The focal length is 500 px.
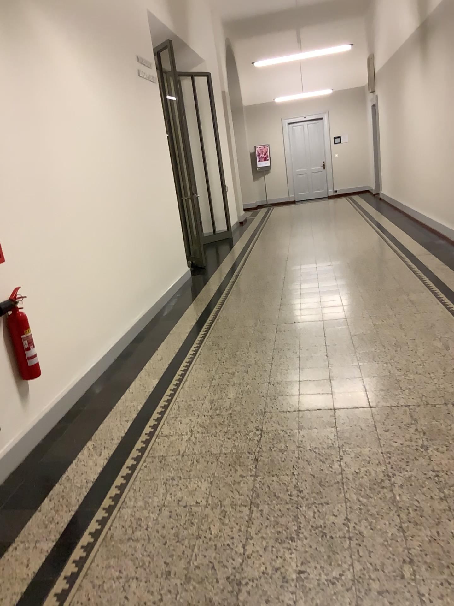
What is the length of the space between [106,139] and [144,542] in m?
3.55

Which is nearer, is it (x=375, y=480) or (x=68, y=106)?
(x=375, y=480)

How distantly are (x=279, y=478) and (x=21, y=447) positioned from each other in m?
1.47

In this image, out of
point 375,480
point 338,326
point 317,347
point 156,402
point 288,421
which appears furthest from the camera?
point 338,326

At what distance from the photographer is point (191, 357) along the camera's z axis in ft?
13.1

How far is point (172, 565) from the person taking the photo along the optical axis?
1.90 metres

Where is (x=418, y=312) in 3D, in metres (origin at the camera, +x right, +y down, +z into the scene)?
(1.62, 0.14, 4.22)

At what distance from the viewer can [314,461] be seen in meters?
2.41

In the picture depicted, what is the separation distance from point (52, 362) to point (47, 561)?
1.44 metres

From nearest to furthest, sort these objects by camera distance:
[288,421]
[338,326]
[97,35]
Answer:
[288,421] < [338,326] < [97,35]

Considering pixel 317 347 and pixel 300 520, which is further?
pixel 317 347

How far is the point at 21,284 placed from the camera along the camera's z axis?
2.98 m

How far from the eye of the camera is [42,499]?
2422 mm

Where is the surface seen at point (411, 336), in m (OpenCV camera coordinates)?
(1.39, 0.30, 3.76)

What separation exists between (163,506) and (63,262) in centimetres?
192

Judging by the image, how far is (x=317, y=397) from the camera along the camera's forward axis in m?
3.05

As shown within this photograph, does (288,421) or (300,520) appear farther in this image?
(288,421)

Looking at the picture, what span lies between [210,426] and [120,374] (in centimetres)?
125

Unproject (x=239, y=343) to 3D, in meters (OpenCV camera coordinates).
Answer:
(0.11, 0.39, 4.14)

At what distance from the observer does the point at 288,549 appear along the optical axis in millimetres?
1898

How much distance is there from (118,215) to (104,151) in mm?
568

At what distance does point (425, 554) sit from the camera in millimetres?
1793

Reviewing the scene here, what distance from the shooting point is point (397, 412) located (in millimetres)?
2738
